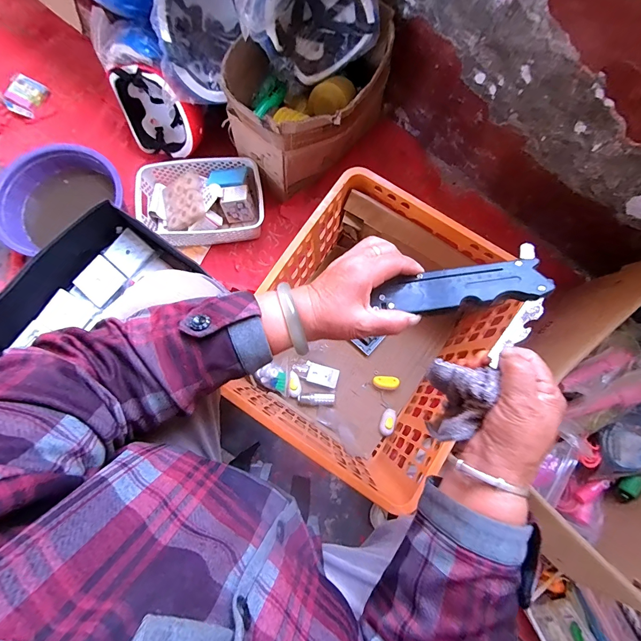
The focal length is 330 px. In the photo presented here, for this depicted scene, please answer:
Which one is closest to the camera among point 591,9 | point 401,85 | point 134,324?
point 134,324

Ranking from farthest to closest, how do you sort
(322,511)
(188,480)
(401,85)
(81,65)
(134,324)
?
(81,65) → (401,85) → (322,511) → (134,324) → (188,480)

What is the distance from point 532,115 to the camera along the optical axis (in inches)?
26.76

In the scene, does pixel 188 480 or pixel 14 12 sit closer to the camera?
pixel 188 480

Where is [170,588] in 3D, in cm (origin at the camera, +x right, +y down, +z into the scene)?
(-8.6, 15.4, 19.0)

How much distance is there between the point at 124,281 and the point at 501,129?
94.6cm

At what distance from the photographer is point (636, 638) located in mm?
656

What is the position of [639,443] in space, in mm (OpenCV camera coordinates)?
(597, 230, 621)

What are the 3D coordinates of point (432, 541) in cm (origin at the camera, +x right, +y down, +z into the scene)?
(9.5, 18.7, 28.2)

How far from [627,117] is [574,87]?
10.3 centimetres

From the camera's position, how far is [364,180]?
61.1 centimetres

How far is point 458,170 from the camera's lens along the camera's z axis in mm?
918

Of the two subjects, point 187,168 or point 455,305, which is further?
point 187,168

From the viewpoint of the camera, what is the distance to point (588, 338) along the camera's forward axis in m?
0.55

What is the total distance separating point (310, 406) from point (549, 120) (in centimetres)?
78.0

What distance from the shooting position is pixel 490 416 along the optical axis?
0.27 m

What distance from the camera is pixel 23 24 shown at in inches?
38.91

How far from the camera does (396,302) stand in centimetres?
32.0

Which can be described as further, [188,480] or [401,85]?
[401,85]

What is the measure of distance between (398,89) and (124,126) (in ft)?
2.53

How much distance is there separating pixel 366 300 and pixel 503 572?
23.2 centimetres

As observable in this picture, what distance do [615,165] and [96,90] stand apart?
1.32 meters

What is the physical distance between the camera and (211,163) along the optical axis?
83.6cm
